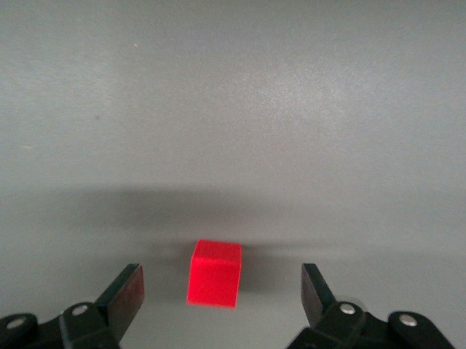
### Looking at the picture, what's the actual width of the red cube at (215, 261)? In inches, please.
1.3 in

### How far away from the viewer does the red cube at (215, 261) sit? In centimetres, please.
19.5 cm

